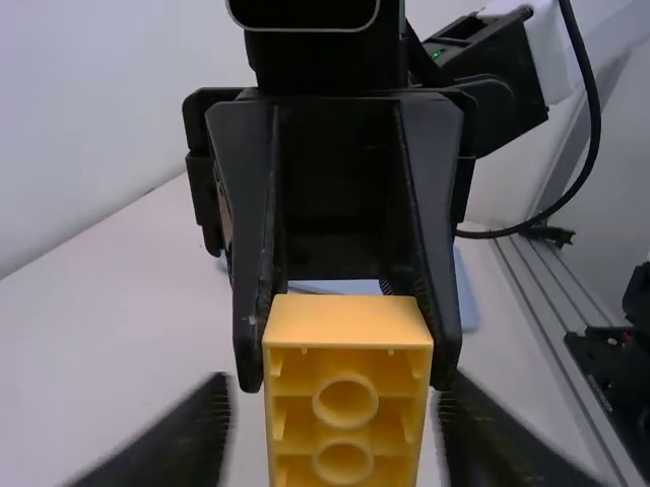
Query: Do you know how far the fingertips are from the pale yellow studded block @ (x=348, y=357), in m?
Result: approx 0.022 m
